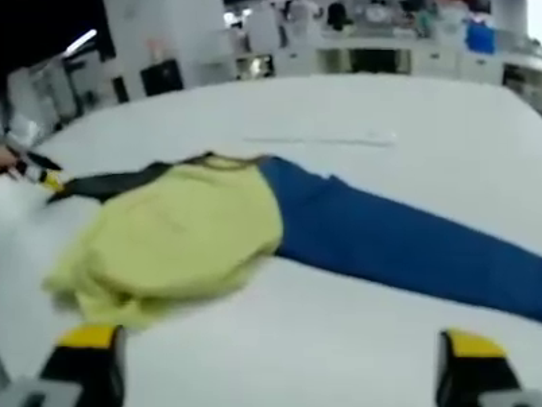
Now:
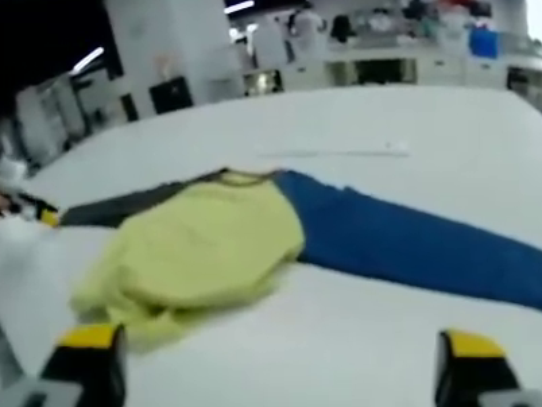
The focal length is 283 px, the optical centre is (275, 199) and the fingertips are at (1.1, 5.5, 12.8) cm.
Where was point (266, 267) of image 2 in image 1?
[241, 259]
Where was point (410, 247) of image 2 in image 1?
[394, 244]
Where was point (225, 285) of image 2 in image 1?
[197, 275]
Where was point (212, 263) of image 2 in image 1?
[186, 251]
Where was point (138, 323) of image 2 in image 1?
[106, 311]
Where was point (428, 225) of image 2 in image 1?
[415, 222]
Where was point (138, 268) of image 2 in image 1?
[107, 253]
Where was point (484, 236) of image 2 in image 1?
[474, 236]
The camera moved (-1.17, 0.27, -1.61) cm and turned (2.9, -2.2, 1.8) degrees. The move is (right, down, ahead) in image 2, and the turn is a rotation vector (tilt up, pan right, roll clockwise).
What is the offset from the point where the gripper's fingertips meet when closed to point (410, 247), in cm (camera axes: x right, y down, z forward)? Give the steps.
Same point in image 1: (394, 244)
Lens distortion: too large to triangulate
Depth ~ 28.3 cm
Right of the camera ~ 14.8 cm
Down from the camera ~ 5.3 cm
From the fingertips = (right, down, depth) - fingertips = (14.8, 5.3, 28.3) - (1.1, 5.5, 12.8) = (13.7, -0.2, 15.5) cm
Between the fingers? no
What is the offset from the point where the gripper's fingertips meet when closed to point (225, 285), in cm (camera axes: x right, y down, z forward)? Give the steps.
Same point in image 1: (197, 275)
Lens distortion: too large to triangulate
Depth ~ 27.4 cm
Right of the camera ~ -5.1 cm
Down from the camera ~ 8.7 cm
From the fingertips = (right, down, depth) - fingertips = (-5.1, 8.7, 27.4) - (1.1, 5.5, 12.8) = (-6.2, 3.2, 14.6) cm
Between the fingers? no
